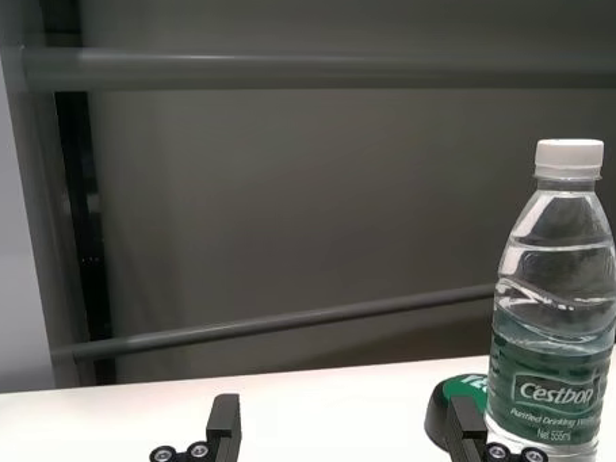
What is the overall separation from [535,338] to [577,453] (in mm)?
69

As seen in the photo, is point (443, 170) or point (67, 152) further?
point (443, 170)

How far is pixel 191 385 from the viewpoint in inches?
18.82

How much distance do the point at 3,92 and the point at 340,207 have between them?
0.59 metres

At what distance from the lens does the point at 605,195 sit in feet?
3.68

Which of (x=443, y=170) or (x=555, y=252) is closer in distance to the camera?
(x=555, y=252)

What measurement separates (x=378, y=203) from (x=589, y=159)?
708 mm

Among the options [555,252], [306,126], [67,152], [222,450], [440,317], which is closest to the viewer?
[222,450]

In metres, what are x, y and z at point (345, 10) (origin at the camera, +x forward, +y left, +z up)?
(0.879, -0.062, 0.356)

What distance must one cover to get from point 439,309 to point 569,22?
0.60 meters

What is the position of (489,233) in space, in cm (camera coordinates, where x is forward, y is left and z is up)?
(104.8, -36.0, -0.6)

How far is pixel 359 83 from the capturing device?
0.70 m

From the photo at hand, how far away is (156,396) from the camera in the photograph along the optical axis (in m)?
0.46

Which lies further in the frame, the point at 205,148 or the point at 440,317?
the point at 440,317

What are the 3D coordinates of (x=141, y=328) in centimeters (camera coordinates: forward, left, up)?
(88.1, 27.8, -16.3)

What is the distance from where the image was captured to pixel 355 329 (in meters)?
1.01

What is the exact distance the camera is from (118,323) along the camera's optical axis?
0.87 meters

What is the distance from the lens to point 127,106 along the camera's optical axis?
80.9 cm

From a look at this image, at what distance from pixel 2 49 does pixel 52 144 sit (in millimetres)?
282

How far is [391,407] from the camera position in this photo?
433 mm

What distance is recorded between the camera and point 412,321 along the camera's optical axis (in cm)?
104.2

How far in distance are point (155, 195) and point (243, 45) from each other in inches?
10.66

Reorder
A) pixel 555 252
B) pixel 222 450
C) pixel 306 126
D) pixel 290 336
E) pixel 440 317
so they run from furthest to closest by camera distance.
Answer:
pixel 440 317 → pixel 290 336 → pixel 306 126 → pixel 555 252 → pixel 222 450
